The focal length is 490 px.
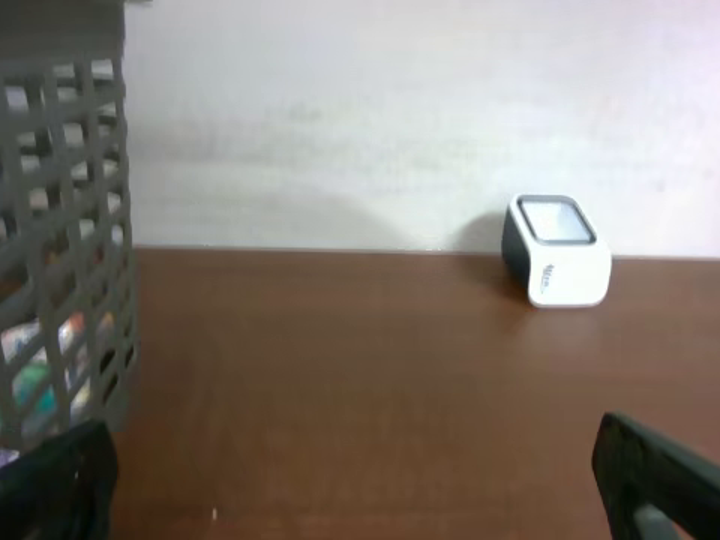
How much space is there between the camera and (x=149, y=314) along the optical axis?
484 mm

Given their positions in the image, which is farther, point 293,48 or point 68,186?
point 293,48

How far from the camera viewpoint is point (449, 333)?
47.8 cm

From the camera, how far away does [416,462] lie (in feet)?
1.09

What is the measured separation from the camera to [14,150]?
180 mm

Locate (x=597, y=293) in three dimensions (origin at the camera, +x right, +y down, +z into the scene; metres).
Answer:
(0.259, 0.025, 0.529)

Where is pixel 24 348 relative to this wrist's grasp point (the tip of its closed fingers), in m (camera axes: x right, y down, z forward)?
(-0.140, -0.001, 0.108)

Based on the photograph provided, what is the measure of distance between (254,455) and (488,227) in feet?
1.43

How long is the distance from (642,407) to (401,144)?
1.243 ft

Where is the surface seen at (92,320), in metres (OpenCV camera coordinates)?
(-0.143, 0.027, 0.259)

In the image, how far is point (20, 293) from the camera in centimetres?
19.9

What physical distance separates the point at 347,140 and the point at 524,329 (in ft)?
0.99

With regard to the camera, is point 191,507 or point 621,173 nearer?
point 191,507

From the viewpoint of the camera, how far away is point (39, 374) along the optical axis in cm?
21.4

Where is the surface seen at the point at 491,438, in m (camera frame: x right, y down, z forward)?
(0.096, 0.123, 0.355)

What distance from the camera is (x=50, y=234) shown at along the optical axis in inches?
8.24

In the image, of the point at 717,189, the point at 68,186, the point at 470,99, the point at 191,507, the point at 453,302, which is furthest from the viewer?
the point at 717,189

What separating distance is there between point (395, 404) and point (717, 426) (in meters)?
0.25

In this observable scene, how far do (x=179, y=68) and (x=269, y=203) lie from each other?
0.18 meters

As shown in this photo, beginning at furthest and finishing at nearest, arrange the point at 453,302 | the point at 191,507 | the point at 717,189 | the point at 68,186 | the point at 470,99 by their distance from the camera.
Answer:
1. the point at 717,189
2. the point at 470,99
3. the point at 453,302
4. the point at 191,507
5. the point at 68,186

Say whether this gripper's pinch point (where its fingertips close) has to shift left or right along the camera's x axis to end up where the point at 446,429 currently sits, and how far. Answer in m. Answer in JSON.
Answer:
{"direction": "right", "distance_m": 0.065}

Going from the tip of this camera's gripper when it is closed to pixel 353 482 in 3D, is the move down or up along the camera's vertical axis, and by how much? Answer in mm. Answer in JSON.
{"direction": "down", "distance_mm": 104}

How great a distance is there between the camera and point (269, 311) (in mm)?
501

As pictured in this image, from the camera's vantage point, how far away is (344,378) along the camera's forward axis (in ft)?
1.34

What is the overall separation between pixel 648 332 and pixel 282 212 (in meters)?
0.44

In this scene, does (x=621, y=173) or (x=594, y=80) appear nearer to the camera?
(x=594, y=80)

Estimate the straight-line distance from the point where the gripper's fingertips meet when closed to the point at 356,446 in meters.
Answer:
0.26
